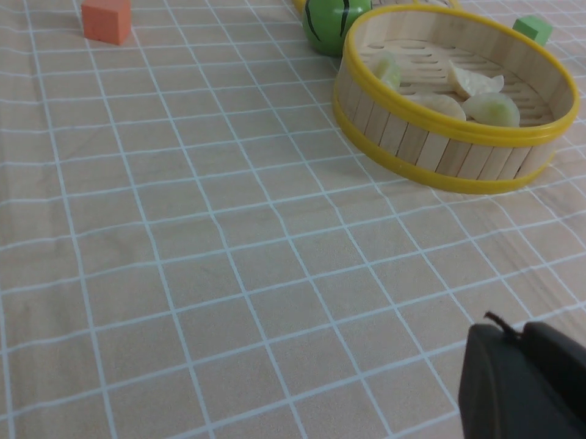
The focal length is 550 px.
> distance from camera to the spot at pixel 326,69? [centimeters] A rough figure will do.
About 60 cm
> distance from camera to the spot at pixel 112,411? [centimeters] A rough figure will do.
About 30 cm
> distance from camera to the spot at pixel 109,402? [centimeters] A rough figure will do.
About 30 cm
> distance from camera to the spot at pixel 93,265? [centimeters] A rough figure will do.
About 36 cm
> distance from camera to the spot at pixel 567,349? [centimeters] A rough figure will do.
About 10 cm
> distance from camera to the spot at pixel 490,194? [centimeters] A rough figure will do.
About 49 cm
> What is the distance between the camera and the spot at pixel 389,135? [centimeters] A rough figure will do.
About 48 cm
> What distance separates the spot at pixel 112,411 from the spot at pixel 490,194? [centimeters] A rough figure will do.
About 36 cm
